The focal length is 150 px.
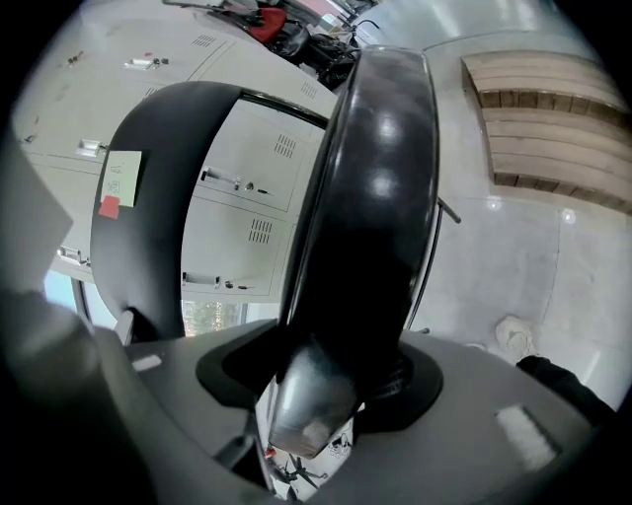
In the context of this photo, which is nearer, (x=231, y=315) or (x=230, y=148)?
(x=230, y=148)

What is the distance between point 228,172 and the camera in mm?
343

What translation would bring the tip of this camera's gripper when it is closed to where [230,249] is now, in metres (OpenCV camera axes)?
(-0.248, -0.048, 0.279)

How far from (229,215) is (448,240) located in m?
1.267

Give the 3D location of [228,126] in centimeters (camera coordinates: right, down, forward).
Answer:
(-25.6, -33.7, 30.8)

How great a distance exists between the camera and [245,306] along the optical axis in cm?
112.6

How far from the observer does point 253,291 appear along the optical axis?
447mm

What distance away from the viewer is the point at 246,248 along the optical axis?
414 millimetres

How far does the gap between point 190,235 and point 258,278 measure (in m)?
0.236

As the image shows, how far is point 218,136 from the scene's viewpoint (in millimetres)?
301

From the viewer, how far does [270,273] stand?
47.2cm

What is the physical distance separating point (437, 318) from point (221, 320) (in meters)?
1.697

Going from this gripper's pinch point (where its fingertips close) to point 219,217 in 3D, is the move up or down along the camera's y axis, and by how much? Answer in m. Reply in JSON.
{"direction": "up", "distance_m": 0.134}

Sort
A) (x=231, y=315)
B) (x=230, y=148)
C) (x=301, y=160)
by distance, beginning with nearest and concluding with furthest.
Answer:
1. (x=230, y=148)
2. (x=301, y=160)
3. (x=231, y=315)

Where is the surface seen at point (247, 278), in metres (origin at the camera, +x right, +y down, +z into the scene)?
(-0.226, 0.098, 0.429)

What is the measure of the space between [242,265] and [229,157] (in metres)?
0.313

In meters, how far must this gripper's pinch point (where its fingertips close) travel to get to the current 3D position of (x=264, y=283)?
0.405

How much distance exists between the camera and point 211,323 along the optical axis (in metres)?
1.012

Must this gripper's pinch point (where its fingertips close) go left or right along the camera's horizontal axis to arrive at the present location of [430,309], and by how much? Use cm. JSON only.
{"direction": "right", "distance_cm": 79.9}

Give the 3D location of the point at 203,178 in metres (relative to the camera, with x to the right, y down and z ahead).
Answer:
(-0.302, -0.180, 0.308)

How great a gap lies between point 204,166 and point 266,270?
0.353 m

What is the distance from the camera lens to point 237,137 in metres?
0.331

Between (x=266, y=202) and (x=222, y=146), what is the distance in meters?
0.204

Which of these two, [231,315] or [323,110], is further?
[231,315]

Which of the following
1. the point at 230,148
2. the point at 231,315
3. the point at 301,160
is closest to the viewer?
the point at 230,148

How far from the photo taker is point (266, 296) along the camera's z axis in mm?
476

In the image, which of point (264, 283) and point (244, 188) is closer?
point (244, 188)
